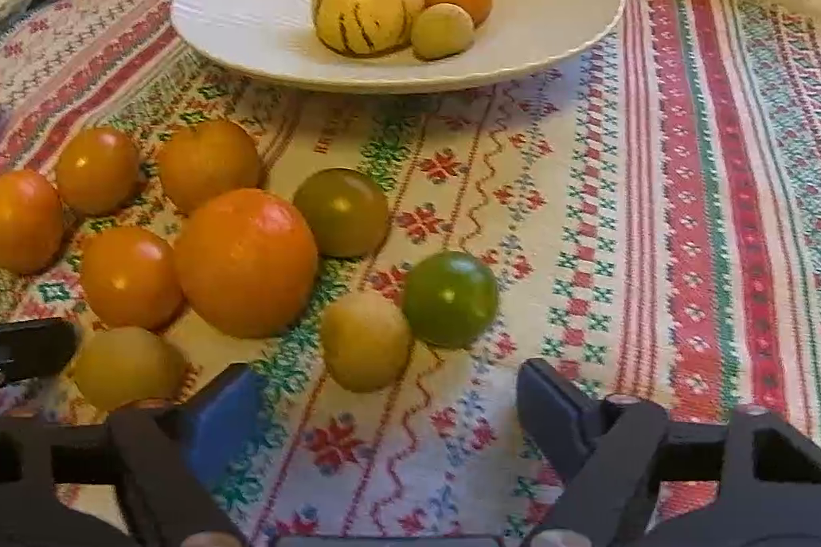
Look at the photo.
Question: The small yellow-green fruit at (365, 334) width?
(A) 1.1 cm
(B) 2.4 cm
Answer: (B) 2.4 cm

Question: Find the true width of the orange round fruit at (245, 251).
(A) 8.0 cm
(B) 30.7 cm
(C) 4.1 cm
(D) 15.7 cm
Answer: (C) 4.1 cm

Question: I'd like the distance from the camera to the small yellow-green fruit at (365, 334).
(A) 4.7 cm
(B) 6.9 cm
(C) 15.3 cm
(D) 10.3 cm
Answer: (C) 15.3 cm

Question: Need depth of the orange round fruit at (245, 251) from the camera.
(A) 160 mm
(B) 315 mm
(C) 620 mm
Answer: (A) 160 mm

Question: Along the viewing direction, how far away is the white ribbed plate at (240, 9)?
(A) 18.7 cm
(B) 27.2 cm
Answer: (B) 27.2 cm

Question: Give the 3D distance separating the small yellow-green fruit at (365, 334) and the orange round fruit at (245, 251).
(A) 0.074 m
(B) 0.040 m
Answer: (B) 0.040 m

